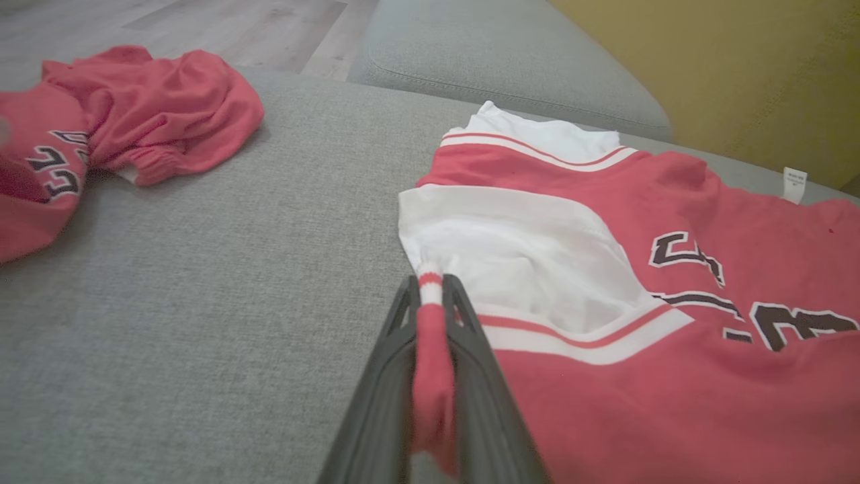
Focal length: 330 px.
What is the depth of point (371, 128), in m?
0.255
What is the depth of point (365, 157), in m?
0.226
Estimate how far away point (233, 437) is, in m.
0.112
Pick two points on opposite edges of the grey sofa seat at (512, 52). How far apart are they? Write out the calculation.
Actual span ≈ 50.4 cm
Opposite edges: (369, 26), (631, 75)
Span in pixels = √((631 − 369)² + (75 − 26)²) = 267 px
